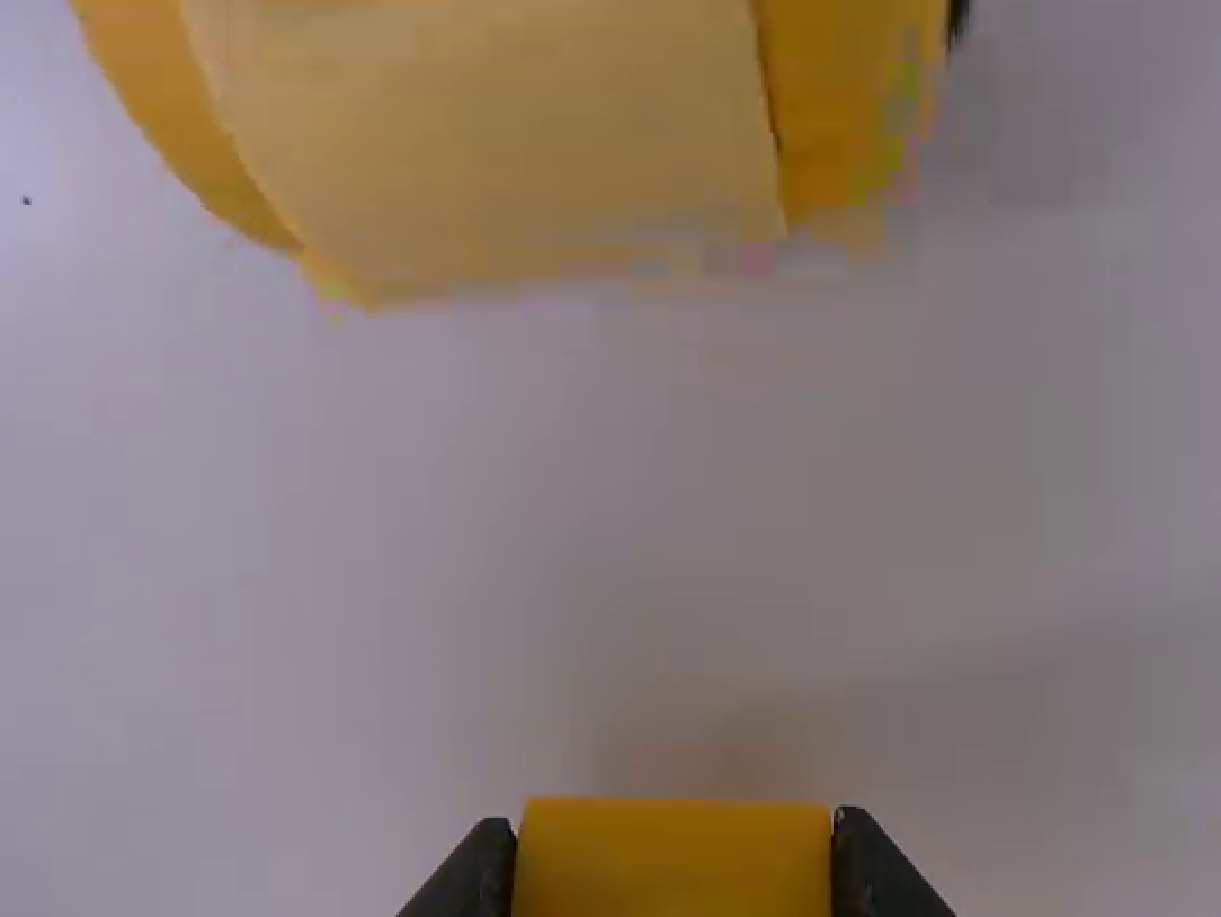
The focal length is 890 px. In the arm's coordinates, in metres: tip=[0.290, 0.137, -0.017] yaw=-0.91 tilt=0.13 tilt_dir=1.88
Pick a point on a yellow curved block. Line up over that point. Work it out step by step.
Yellow curved block: at (134, 28)
Going straight down, the gripper lands at: (676, 864)
Gap right in the picture: about -0.033 m
Gap up in the picture: about 0.078 m
Picture right, in the arm's axes = (cos(yaw), sin(yaw)) = (cos(-0.91), sin(-0.91)) = (0.614, -0.790)
Picture up, in the arm's axes = (-sin(yaw), cos(yaw)) = (0.790, 0.614)
Move = gap right * picture right + gap up * picture up = -0.033 * (0.614, -0.790) + 0.078 * (0.790, 0.614) = (0.041, 0.074) m
Goal = tip + move = (0.290, 0.137) + (0.041, 0.074) = (0.331, 0.211) m
Distance to move = sqrt(0.041^2 + 0.074^2) = 0.085 m
Already lined up (within 0.02 m)? 0.085 >= 0.02, so no
